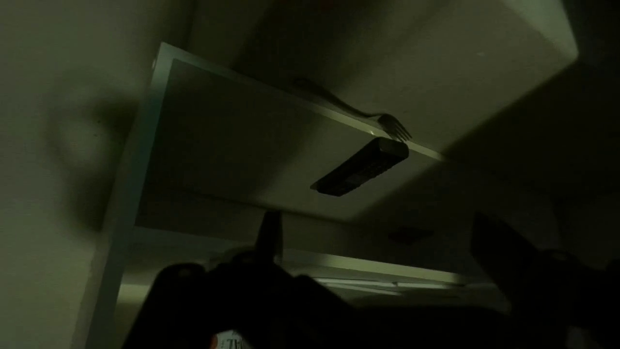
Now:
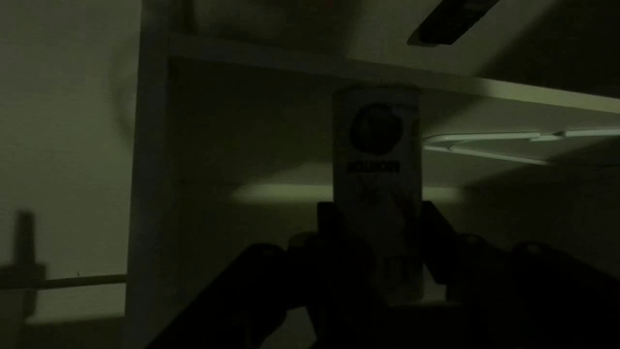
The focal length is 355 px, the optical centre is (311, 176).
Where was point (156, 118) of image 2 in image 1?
[115, 283]
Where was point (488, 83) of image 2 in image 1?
[337, 258]
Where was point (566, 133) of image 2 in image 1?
[398, 283]
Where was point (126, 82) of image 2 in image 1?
[64, 190]
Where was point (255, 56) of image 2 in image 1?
[187, 241]
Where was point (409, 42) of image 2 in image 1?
[311, 187]
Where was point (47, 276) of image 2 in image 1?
out of view
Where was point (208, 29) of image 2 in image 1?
[151, 161]
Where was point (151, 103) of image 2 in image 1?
[113, 273]
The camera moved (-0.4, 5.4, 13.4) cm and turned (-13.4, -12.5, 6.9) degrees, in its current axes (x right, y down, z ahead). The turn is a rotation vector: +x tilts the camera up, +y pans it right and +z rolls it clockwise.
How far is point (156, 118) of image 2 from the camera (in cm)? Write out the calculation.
Match in image 1: (115, 283)
Lens distortion: small
Without the rotation = (115, 283) rotated by (13.4, 12.5, -6.9) degrees = (220, 207)
Shift in y = 207 − 118 = 89 px
Pixels from centre = 207 − 176 = 31 px
Depth = (focal length × move down − pixels from centre × move ahead) / shift = (355 × 5.4 − 31 × 13.4) / 89 = (1917 − 415.4) / 89 = 1501.6 / 89 = 16.9 cm
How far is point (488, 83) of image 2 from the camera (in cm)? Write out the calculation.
Match in image 1: (337, 258)
Lens distortion: small
Without the rotation = (337, 258) rotated by (13.4, 12.5, -6.9) degrees = (421, 167)
Shift in y = 167 − 83 = 84 px
Pixels from centre = 167 − 176 = -9 px
Depth = (focal length × move down − pixels from centre × move ahead) / shift = (355 × 5.4 − (-9) × 13.4) / 84 = (1917 − (-120.6)) / 84 = 2037.6 / 84 = 24.3 cm
